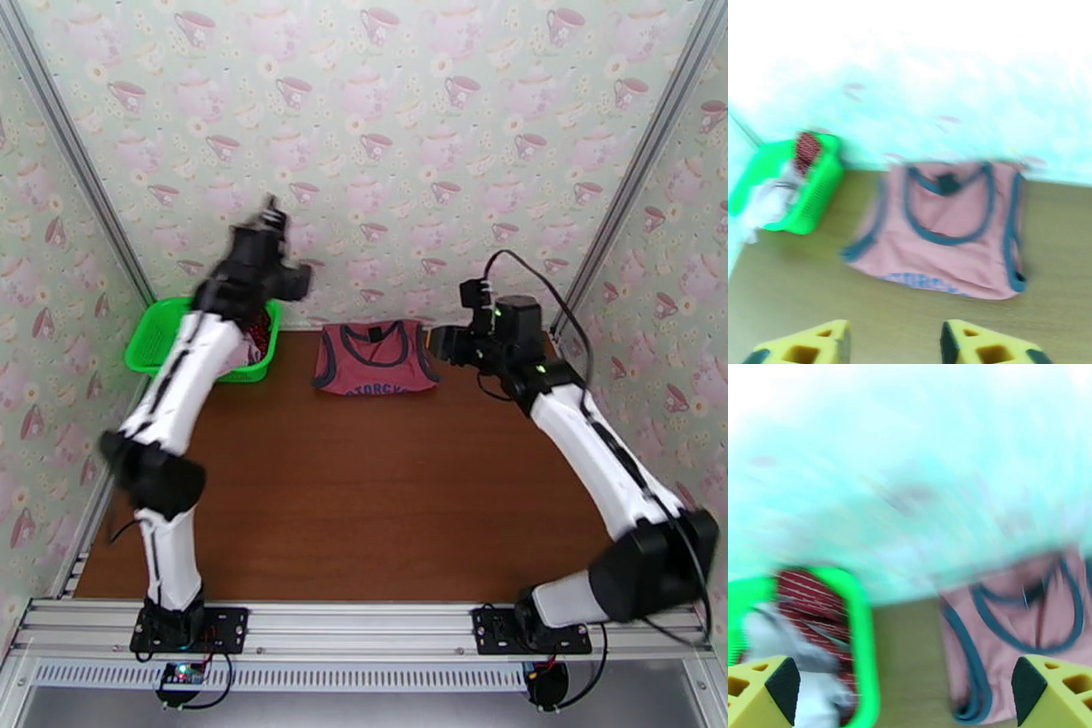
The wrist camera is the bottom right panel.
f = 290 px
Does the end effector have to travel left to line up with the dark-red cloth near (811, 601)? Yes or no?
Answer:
Yes.
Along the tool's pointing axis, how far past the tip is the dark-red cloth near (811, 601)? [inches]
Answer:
About 9.8 in.
